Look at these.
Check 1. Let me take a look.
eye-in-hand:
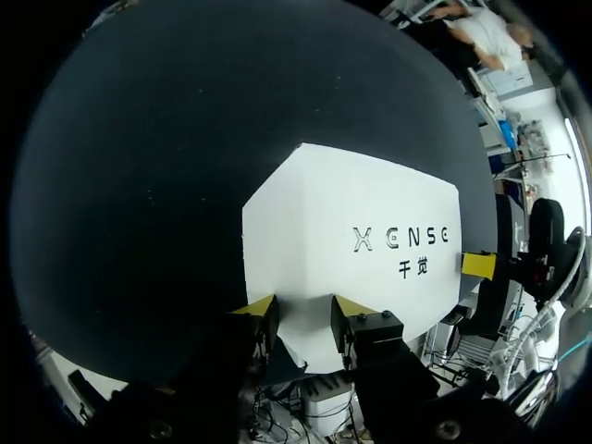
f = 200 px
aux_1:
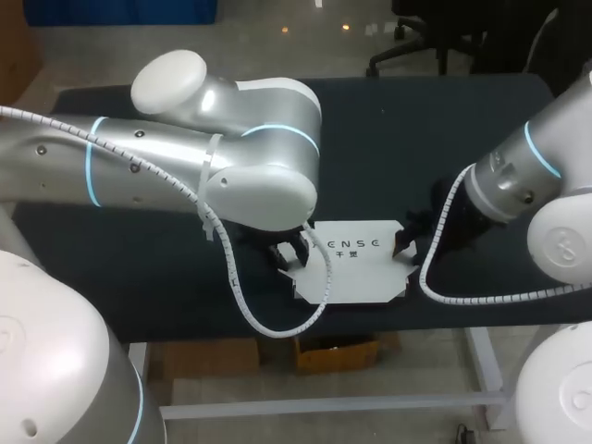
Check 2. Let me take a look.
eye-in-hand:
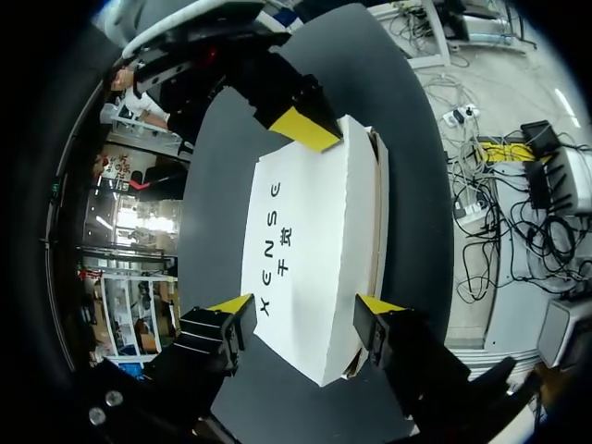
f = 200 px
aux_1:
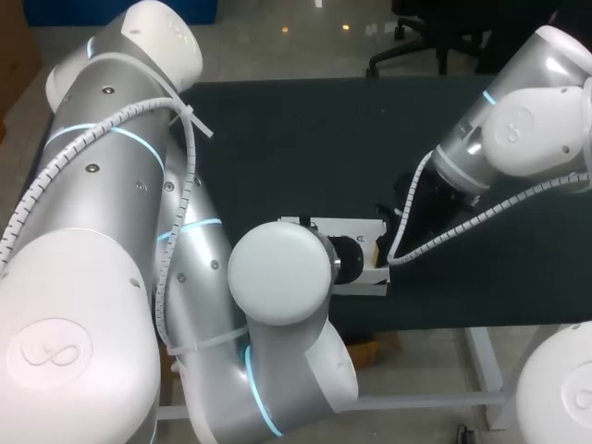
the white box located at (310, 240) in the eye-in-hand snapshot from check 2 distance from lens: 13.9 cm
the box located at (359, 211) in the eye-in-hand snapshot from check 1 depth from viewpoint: 12.6 cm
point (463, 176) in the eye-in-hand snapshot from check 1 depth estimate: 27.1 cm
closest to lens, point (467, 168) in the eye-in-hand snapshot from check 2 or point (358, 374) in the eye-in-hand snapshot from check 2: point (358, 374) in the eye-in-hand snapshot from check 2
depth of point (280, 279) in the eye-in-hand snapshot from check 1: 11.3 cm
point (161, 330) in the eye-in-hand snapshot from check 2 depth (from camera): 208.2 cm
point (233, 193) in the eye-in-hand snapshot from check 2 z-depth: 34.2 cm
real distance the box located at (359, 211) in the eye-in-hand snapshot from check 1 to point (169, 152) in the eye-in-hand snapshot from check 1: 15.0 cm
